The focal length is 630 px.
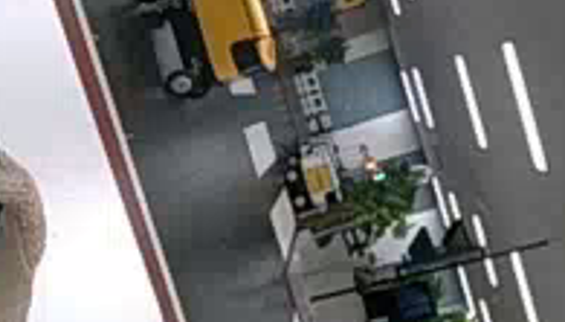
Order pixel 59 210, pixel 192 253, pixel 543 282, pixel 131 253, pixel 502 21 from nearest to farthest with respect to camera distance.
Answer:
pixel 59 210, pixel 131 253, pixel 192 253, pixel 502 21, pixel 543 282

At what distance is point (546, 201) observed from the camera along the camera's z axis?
654.3 cm

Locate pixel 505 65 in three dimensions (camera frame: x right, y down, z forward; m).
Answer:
(2.207, -0.956, 6.612)

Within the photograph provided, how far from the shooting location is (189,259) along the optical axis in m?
3.58

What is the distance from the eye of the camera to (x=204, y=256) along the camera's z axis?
12.853ft

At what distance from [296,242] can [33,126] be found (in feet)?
25.24

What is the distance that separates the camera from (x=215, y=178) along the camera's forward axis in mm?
4877

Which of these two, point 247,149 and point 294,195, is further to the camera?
point 294,195

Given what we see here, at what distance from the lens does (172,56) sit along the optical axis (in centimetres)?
463.8

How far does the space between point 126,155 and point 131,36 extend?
41.20 inches

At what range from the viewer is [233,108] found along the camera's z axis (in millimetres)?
6607

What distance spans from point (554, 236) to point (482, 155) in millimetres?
2542

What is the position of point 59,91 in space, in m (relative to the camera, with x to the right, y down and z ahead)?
(-0.210, -0.065, 0.571)

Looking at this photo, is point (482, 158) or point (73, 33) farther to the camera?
point (482, 158)

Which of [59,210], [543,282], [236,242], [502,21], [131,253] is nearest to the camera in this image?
[59,210]

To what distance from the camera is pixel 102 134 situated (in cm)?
283.7

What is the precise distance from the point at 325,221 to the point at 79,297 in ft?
27.52

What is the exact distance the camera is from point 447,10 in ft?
27.85

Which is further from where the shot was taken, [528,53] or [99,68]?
[528,53]

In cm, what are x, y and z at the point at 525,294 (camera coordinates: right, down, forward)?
(322.2, 179.4, 877.6)

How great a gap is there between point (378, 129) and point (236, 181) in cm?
799.1

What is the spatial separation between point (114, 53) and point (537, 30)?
359.5cm

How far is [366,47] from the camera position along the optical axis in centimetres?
1317.3
